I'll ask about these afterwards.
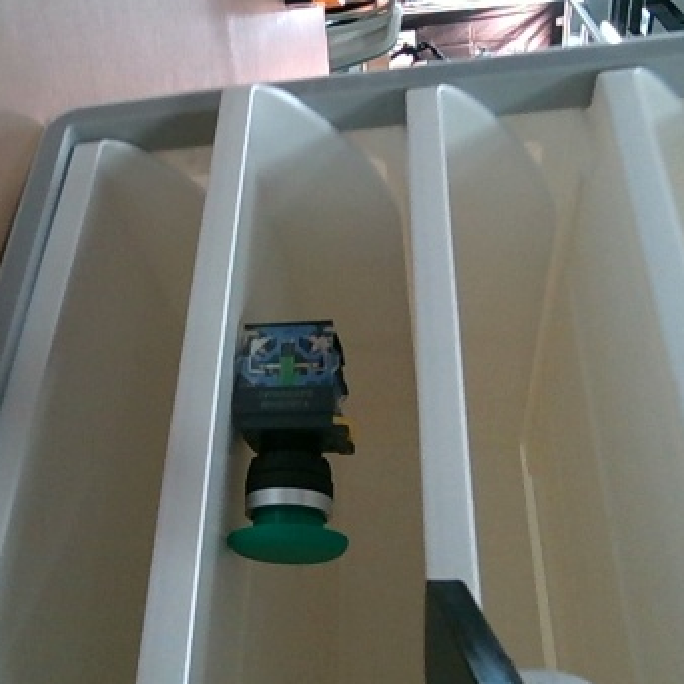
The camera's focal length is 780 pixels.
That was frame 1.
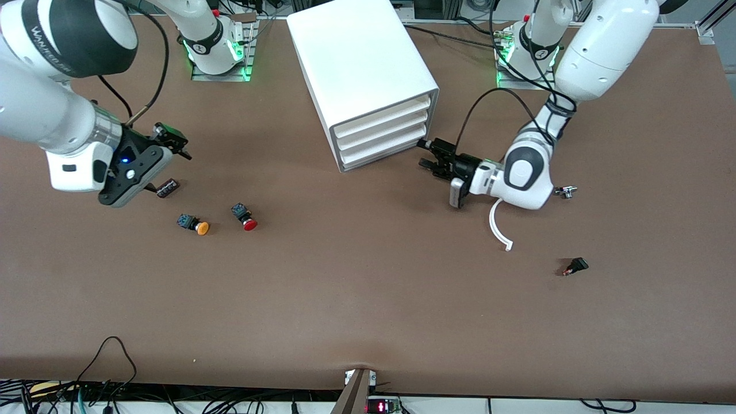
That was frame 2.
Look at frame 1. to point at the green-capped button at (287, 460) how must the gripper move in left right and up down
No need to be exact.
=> Just 2 centimeters to the right and 1 centimeter up.
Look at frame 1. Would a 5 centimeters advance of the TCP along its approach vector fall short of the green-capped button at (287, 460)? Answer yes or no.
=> Yes
